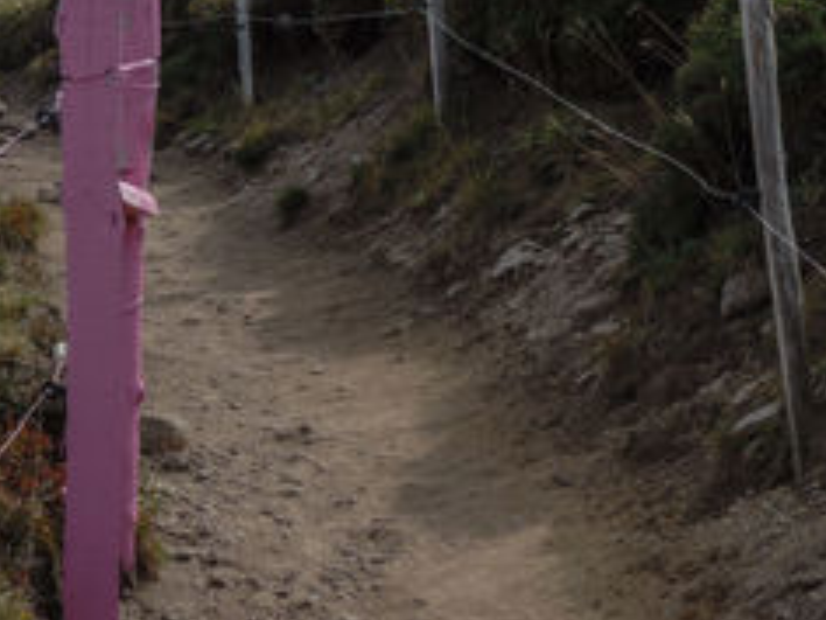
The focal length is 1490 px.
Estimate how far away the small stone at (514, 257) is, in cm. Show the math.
Edge pixels: (485, 272), (550, 252)
Actual size: about 37.9 cm
Size in pixels = sqrt((550 - 485)^2 + (272 - 252)^2) = 68 px
Depth = focal length * actual size / size in pixels = 1490 * 37.9 / 68 = 830.5 cm
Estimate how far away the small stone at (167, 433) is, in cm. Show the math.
Edge pixels: (139, 435), (189, 435)
Actual size: about 22.8 cm
Size in pixels = 189 - 139 = 50 px
Depth = focal length * actual size / size in pixels = 1490 * 22.8 / 50 = 679.4 cm
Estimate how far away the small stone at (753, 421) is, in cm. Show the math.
Edge pixels: (730, 434), (782, 405)
Actual size: about 22.3 cm
Size in pixels = sqrt((782 - 730)^2 + (434 - 405)^2) = 60 px
Depth = focal length * actual size / size in pixels = 1490 * 22.3 / 60 = 553.8 cm
